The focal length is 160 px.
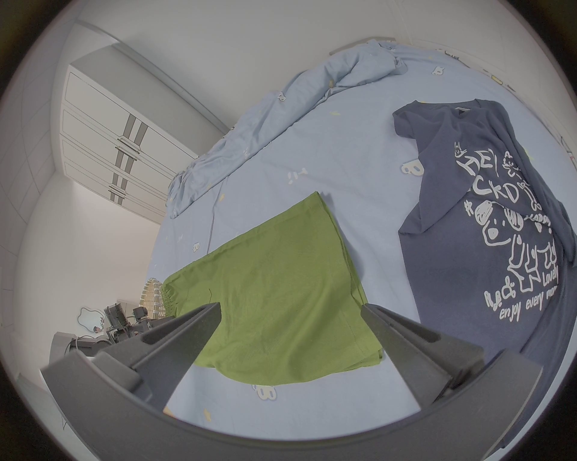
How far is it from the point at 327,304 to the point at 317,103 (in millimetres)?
566

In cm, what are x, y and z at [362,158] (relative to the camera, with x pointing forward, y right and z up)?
(24.8, 13.5, 13.1)

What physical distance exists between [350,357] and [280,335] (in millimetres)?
93

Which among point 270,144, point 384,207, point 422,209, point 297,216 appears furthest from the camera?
point 270,144

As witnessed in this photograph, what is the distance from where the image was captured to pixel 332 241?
21.0 cm

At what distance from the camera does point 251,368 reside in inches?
7.01

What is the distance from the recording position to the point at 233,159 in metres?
0.546

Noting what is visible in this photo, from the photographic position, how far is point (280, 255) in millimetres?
247

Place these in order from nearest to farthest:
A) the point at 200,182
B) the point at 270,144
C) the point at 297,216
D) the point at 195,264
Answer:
1. the point at 297,216
2. the point at 195,264
3. the point at 270,144
4. the point at 200,182

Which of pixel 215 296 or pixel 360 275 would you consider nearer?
pixel 360 275

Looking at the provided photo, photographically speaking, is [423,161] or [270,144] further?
[270,144]

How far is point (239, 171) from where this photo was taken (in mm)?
511

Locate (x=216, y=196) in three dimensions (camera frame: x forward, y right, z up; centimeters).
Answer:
(53.7, -26.2, 12.5)

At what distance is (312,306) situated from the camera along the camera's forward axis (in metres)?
0.173

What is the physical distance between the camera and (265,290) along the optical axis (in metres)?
0.232

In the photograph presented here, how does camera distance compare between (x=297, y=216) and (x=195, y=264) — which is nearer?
(x=297, y=216)

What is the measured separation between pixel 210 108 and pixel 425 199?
68.13 inches

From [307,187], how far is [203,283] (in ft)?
1.039

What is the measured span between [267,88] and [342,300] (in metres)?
1.578

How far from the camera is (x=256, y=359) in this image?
0.593ft

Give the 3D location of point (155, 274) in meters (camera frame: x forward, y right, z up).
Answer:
(0.701, -0.750, -0.249)

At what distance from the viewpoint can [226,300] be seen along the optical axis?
259 mm

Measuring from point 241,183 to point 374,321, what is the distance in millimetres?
478
